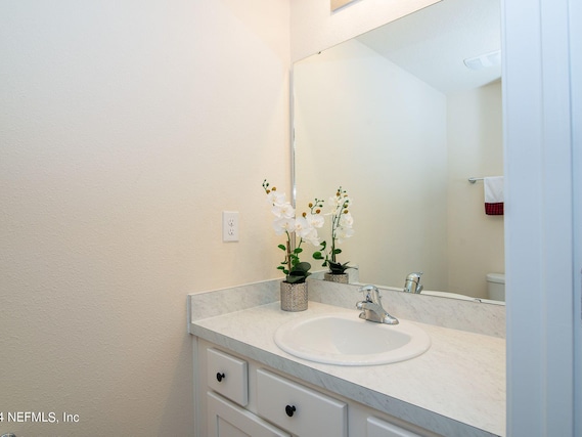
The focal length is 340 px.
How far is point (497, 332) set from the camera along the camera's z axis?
3.30ft

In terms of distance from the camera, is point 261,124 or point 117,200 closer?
point 117,200

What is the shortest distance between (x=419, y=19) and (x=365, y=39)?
8.7 inches

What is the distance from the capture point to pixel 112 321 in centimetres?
103

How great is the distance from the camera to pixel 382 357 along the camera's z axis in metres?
0.83

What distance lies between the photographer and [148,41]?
44.4 inches

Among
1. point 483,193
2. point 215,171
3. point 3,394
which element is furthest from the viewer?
point 215,171

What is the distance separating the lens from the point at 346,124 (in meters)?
1.45

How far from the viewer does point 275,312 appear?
1319mm

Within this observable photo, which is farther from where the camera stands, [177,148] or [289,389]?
[177,148]

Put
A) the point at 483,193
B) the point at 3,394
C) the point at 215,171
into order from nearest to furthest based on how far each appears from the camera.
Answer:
the point at 3,394, the point at 483,193, the point at 215,171

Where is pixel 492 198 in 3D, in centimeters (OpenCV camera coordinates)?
(64, -7, 107)

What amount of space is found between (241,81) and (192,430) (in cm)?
134

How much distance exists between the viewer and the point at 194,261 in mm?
1224

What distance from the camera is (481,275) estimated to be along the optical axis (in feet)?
3.54

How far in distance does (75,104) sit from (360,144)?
1012 millimetres

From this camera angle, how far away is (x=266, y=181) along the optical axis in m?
1.47

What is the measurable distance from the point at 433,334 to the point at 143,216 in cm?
99

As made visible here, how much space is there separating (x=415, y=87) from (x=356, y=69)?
0.28 metres

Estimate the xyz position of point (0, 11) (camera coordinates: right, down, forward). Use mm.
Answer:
(-739, -526, 865)

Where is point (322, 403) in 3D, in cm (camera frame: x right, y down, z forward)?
(7, 43, 79)

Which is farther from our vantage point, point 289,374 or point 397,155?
point 397,155

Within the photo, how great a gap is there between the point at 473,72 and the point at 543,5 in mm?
742
